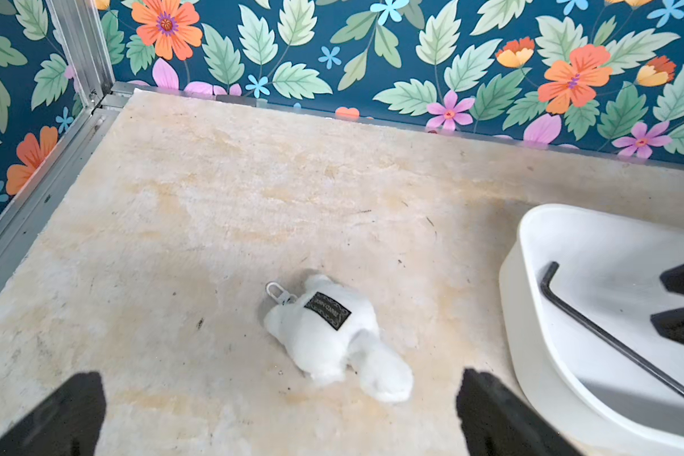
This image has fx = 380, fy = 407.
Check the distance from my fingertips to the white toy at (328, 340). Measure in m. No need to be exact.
0.17
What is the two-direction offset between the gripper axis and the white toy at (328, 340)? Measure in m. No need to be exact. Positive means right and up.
[0.02, -0.12]
